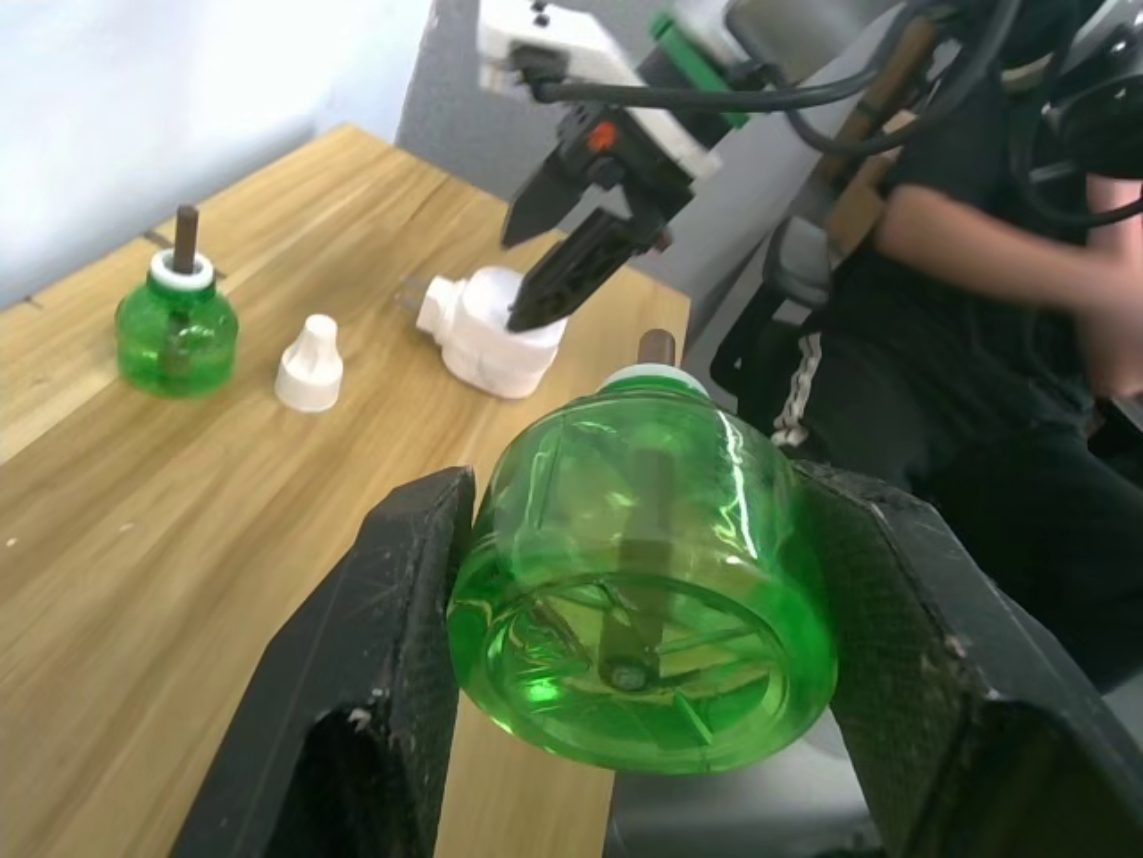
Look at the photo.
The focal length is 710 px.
If a horizontal line sweeps down the photo from its top edge, which would it touch first, the brown wick or the small white cap at (x=311, y=367)?
(A) the brown wick
(B) the small white cap
Answer: (A)
If I tell someone standing where the camera is to look left of the brown wick to find the green liquid bottle at (x=640, y=626), is that correct advice?
(A) yes
(B) no
Answer: (B)
If someone denied that the green liquid bottle at (x=640, y=626) is farther from the camera than the brown wick, would they be right or wrong?
(A) wrong
(B) right
Answer: (B)
After rotating the image 360 degrees, is the green liquid bottle at (x=640, y=626) on the left or right of the brown wick?
(A) left
(B) right
Answer: (B)
If a waterline drawn on the image rose steadily from its bottom edge, which of the small white cap at (x=311, y=367) or the brown wick would it reach last?
(A) the small white cap
(B) the brown wick
Answer: (B)
Moving the small white cap at (x=311, y=367) away from the photo's centre by pushing: which side is the pusher on, right or left?
(A) left
(B) right
Answer: (B)
